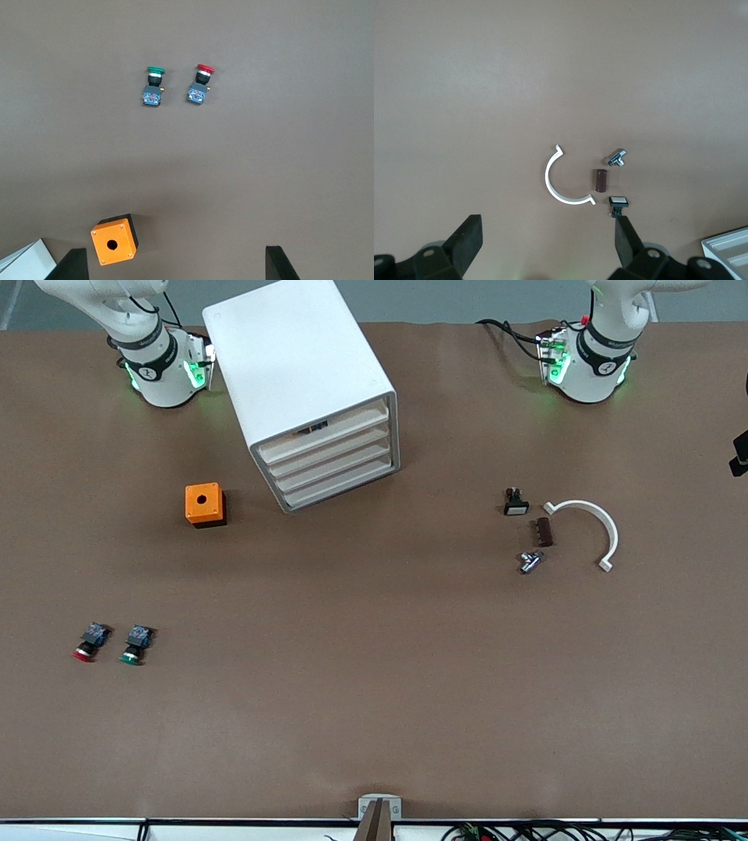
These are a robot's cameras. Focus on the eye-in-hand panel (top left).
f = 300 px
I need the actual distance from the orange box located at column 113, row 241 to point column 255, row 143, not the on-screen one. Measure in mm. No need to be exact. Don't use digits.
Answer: Three hundred seventy-two millimetres
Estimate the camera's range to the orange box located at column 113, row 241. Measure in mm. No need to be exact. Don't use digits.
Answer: Six hundred forty-five millimetres
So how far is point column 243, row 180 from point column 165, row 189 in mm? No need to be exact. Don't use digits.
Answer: One hundred seventy-eight millimetres
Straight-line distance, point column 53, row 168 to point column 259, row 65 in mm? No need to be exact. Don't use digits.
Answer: Five hundred nine millimetres
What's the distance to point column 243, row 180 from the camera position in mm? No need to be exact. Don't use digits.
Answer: Six hundred seventy-three millimetres
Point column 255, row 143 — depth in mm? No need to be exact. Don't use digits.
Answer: Six hundred sixty-three millimetres
